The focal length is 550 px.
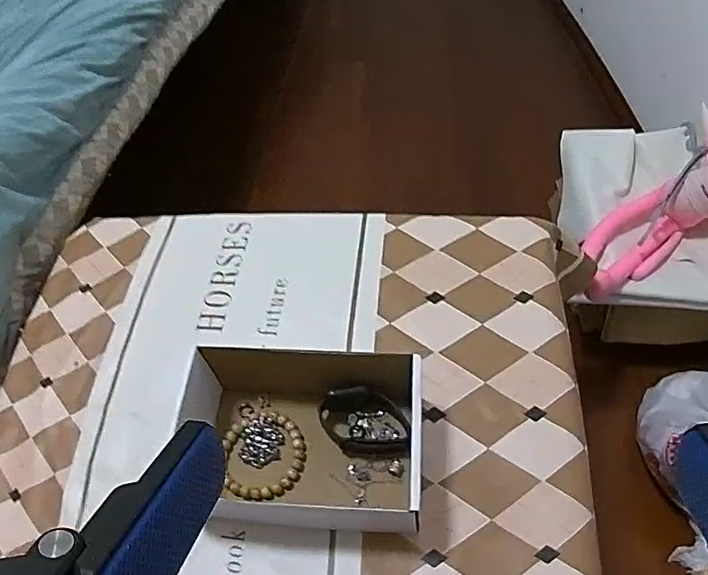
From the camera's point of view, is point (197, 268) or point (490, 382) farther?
point (197, 268)

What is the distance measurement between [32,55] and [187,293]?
0.556 meters

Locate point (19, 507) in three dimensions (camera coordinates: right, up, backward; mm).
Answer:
(-321, -201, -409)

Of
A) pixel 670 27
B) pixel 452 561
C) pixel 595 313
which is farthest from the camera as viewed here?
pixel 670 27

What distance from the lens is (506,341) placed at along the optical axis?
18.54 inches

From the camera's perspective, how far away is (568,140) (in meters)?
1.020

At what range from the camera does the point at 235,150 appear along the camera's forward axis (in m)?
1.438

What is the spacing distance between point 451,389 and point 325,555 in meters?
0.173

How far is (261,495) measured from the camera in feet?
1.320

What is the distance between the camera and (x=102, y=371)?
1.626 feet

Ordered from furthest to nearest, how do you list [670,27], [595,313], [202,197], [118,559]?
[202,197]
[670,27]
[595,313]
[118,559]

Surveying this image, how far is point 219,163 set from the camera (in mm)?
1408

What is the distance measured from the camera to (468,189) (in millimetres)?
1264

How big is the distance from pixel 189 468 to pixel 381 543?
1.053 feet

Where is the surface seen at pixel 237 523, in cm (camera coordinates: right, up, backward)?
(-9.7, -18.4, -39.6)

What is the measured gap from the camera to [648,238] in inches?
32.33

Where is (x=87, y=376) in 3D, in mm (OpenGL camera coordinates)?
(-269, -88, -493)

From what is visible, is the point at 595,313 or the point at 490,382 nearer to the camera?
the point at 490,382

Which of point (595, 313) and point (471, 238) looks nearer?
point (471, 238)

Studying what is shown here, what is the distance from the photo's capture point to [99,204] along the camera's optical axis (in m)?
1.354

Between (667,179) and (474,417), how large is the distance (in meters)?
0.769

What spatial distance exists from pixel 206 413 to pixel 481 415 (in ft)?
0.741

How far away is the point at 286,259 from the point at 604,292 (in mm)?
496
